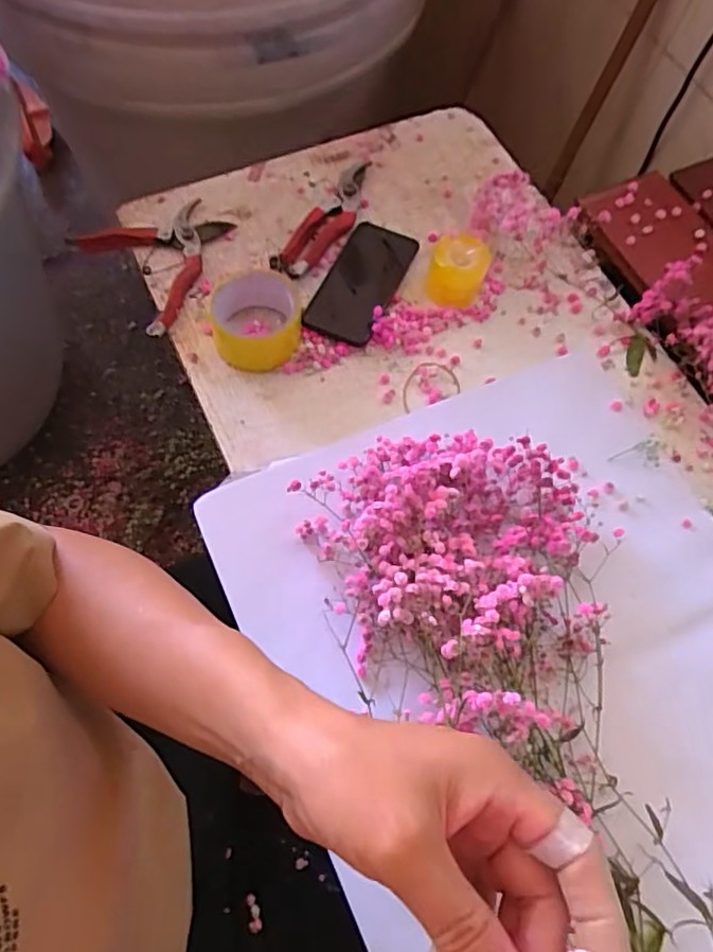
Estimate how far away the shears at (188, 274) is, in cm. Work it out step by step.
Opposite edges: (66, 241), (235, 224)
True size across the line of sight ≈ 18.6 cm
Size in the image = √((235 - 66)² + (241 - 224)²) = 170 px
Focal length ≈ 610 px
Distance = focal length × true size / size in the image = 610 × 18.6 / 170 = 66.7 cm
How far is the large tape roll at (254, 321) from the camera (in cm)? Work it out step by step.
Opposite edges: (255, 270), (254, 373)
True size across the line of sight ≈ 10.5 cm
Size in the image = √((255 - 254)² + (373 - 270)²) = 103 px
Distance = focal length × true size / size in the image = 610 × 10.5 / 103 = 62.2 cm
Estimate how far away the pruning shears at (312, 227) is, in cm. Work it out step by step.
Opposite edges: (371, 163), (278, 272)
True size across the line of sight ≈ 16.3 cm
Size in the image = √((371 - 278)² + (272 - 163)²) = 143 px
Distance = focal length × true size / size in the image = 610 × 16.3 / 143 = 69.5 cm
